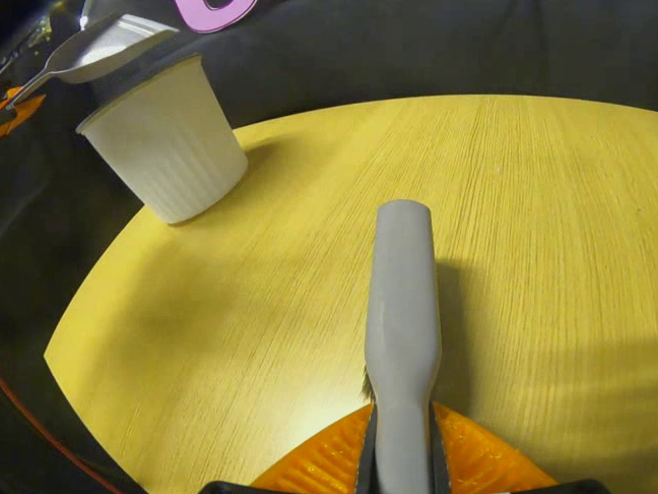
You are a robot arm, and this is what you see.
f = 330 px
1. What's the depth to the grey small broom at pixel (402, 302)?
11.6 cm
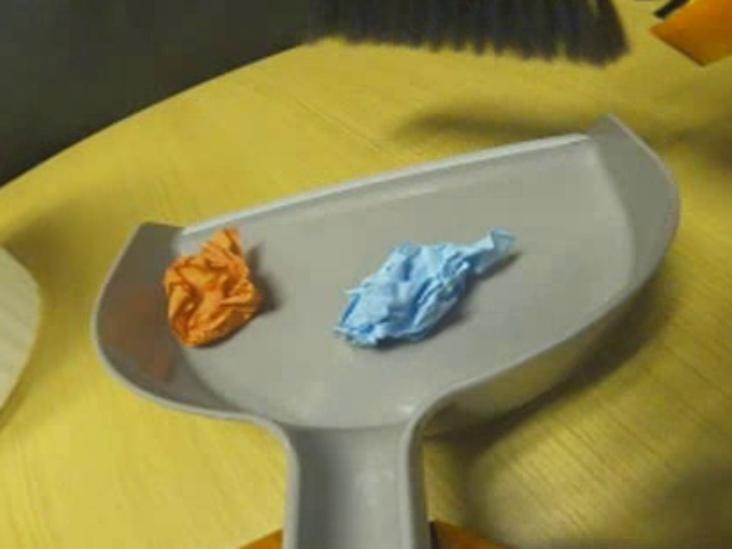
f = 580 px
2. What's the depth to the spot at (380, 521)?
11.3 cm
